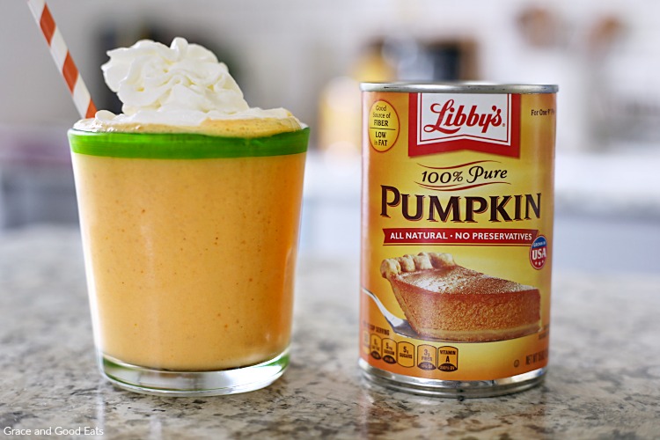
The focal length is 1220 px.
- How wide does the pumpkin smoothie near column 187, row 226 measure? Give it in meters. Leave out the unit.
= 0.082
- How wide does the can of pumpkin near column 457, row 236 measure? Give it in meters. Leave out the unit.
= 0.071
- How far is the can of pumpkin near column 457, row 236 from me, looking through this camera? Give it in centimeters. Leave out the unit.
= 45.4
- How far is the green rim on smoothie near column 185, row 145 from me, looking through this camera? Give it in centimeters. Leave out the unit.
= 44.4
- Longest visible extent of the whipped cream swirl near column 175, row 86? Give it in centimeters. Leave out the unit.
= 7.4
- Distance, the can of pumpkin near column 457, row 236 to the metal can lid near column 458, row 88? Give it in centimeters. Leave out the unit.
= 5.5
